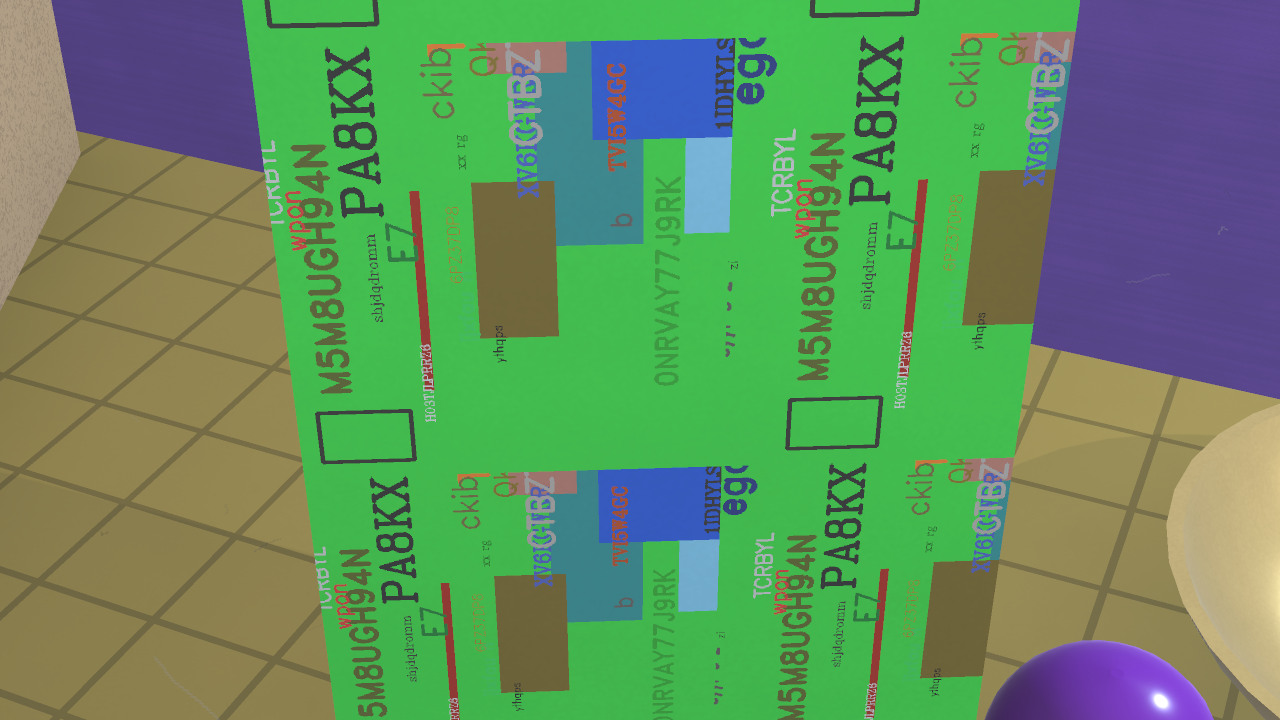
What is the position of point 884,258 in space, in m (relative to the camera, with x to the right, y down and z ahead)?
(0.029, -0.012, 0.216)

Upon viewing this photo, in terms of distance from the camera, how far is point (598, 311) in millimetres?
218

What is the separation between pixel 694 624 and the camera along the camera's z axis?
9.71 inches

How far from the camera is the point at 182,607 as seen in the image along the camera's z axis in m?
0.361

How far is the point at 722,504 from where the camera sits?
0.235 m

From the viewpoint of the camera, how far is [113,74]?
0.978 metres

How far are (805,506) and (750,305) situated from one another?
0.033 m

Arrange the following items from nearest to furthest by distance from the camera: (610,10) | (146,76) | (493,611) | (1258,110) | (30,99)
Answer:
(610,10), (493,611), (30,99), (1258,110), (146,76)

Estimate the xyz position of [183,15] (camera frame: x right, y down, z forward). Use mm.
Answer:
(-239, -180, 936)

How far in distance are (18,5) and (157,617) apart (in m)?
0.197

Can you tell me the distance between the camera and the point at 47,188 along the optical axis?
49.5 centimetres

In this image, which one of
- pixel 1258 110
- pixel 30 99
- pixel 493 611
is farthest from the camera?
pixel 1258 110

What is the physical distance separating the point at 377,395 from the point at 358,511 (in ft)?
0.061

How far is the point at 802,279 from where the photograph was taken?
0.217 meters

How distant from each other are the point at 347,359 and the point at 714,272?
0.046 metres

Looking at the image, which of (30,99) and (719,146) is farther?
(30,99)

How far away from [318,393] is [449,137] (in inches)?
1.55

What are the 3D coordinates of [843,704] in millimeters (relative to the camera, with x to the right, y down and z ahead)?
(29, 49, 256)

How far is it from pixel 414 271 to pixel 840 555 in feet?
0.233

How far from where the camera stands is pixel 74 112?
100.5 centimetres

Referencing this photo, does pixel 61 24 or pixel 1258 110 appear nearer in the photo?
pixel 1258 110

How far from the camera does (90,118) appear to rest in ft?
3.289
